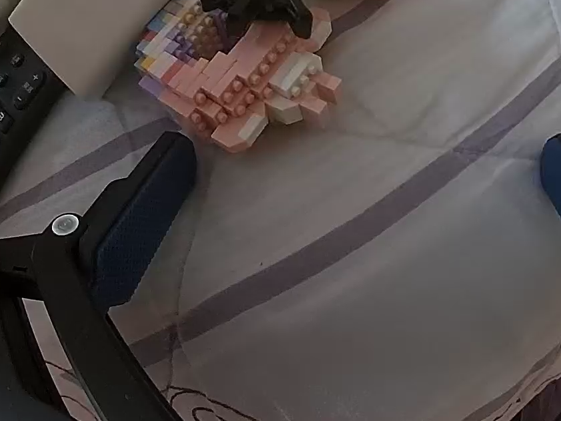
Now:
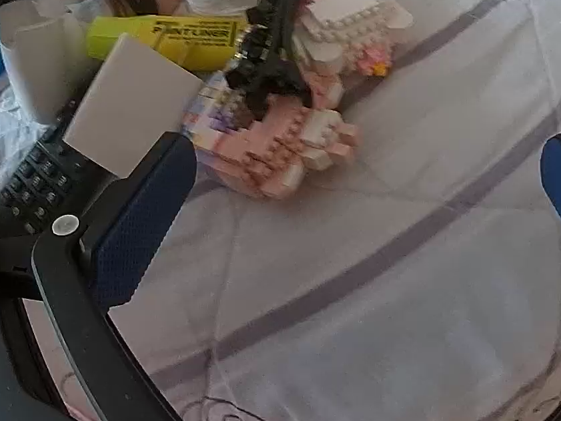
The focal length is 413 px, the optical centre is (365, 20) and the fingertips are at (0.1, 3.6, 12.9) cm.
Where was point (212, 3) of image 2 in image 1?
out of view
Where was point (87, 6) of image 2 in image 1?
out of view
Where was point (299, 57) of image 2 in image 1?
out of view
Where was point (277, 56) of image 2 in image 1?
out of view
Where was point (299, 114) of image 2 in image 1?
[274, 52]
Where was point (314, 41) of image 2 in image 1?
out of view
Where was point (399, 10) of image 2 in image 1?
out of view
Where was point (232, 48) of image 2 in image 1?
out of view
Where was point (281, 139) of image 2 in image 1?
[245, 80]
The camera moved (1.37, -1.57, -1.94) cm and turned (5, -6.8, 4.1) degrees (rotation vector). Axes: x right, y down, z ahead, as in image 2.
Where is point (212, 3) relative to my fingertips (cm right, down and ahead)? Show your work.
Match in image 1: out of view, so can't triangulate
Depth ≈ 17.8 cm
Right of the camera ≈ -7.0 cm
Down from the camera ≈ -0.8 cm
From the fingertips = (right, down, depth) - fingertips = (-7.0, -0.8, 17.8) - (0.1, 3.6, 12.9) = (-7.1, -4.4, 4.9) cm
If I closed now, would that point be between the fingertips? no
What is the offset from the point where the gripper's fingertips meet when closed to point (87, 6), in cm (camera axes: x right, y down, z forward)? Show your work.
Match in image 1: out of view, so can't triangulate
Depth ≈ 20.7 cm
Right of the camera ≈ -16.7 cm
Down from the camera ≈ -0.8 cm
From the fingertips = (right, down, depth) - fingertips = (-16.7, -0.8, 20.7) - (0.1, 3.6, 12.9) = (-16.8, -4.4, 7.8) cm
If I closed now, would that point be between the fingertips? no
